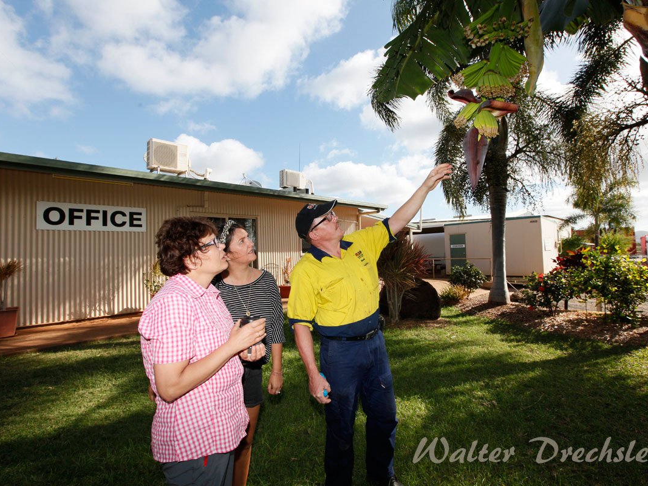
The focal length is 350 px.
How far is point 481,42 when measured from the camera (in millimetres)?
2211

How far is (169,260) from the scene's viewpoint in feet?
5.80

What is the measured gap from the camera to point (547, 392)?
413 cm

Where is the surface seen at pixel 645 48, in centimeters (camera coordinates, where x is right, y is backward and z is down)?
(124, -133, -75)

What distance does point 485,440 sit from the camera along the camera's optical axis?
10.4 feet

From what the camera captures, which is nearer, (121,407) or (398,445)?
(398,445)

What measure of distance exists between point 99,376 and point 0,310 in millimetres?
4225

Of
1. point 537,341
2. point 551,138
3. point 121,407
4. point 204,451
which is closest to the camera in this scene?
point 204,451

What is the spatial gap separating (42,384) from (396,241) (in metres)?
6.84

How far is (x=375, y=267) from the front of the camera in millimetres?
2857

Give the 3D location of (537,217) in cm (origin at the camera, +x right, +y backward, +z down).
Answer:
(1247, -2032, -147)

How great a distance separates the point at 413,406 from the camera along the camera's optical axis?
395cm

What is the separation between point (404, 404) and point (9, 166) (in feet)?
29.0

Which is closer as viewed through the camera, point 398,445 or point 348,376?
point 348,376

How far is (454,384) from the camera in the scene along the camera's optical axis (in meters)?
4.54

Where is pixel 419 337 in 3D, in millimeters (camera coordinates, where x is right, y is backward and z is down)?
(1946, -7131, 1920)

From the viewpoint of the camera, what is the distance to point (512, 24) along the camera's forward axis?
6.43 ft

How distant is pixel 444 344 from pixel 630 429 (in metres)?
3.37

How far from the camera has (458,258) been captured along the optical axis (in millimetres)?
22948

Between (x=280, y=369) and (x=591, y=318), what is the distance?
7584 millimetres

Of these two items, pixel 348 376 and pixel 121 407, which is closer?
pixel 348 376

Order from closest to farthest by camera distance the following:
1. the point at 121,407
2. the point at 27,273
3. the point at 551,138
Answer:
the point at 121,407, the point at 27,273, the point at 551,138

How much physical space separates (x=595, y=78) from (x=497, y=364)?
6.97m
